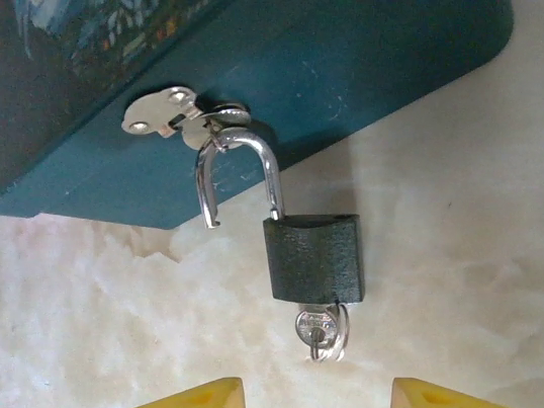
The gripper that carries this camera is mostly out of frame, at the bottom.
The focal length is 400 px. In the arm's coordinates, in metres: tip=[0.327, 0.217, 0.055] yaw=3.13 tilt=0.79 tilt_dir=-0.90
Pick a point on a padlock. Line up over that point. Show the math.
Padlock: pixel (313, 258)
Spot straight below the gripper: (390, 370)
Error right in the picture ≈ -0.016 m
Error up in the picture ≈ 0.036 m
Picture right, in the arm's axes = (cos(yaw), sin(yaw)) = (cos(3.13), sin(3.13)) = (-1.000, 0.012)
Picture up, in the arm's axes = (-sin(yaw), cos(yaw)) = (-0.012, -1.000)
Move = error right × picture right + error up × picture up = -0.016 × (-1.000, 0.012) + 0.036 × (-0.012, -1.000) = (0.016, -0.036) m
Target = tip + move = (0.327, 0.217) + (0.016, -0.036) = (0.343, 0.181) m
Distance to move = √(0.016² + (-0.036)²) = 0.039 m
Lined up already (within 0.02 m)? 0.039 ≥ 0.02, so no
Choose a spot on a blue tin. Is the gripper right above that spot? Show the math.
Blue tin: pixel (396, 71)
Spot straight below the gripper: (390, 370)
Error right in the picture ≈ 0.014 m
Error up in the picture ≈ 0.088 m
Picture right, in the arm's axes = (cos(yaw), sin(yaw)) = (cos(3.13), sin(3.13)) = (-1.000, 0.012)
Picture up, in the arm's axes = (-sin(yaw), cos(yaw)) = (-0.012, -1.000)
Move = error right × picture right + error up × picture up = 0.014 × (-1.000, 0.012) + 0.088 × (-0.012, -1.000) = (-0.015, -0.088) m
Target = tip + move = (0.327, 0.217) + (-0.015, -0.088) = (0.312, 0.129) m
Distance to move = √((-0.015)² + (-0.088)²) = 0.089 m
Lined up (within 0.02 m)? 0.089 ≥ 0.02, so no
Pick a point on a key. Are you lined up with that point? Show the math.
Key: pixel (321, 332)
Spot straight below the gripper: (390, 370)
Error right in the picture ≈ -0.021 m
Error up in the picture ≈ 0.012 m
Picture right, in the arm's axes = (cos(yaw), sin(yaw)) = (cos(3.13), sin(3.13)) = (-1.000, 0.012)
Picture up, in the arm's axes = (-sin(yaw), cos(yaw)) = (-0.012, -1.000)
Move = error right × picture right + error up × picture up = -0.021 × (-1.000, 0.012) + 0.012 × (-0.012, -1.000) = (0.021, -0.012) m
Target = tip + move = (0.327, 0.217) + (0.021, -0.012) = (0.348, 0.205) m
Distance to move = √(0.021² + (-0.012)²) = 0.024 m
Lined up (within 0.02 m)? 0.024 ≥ 0.02, so no
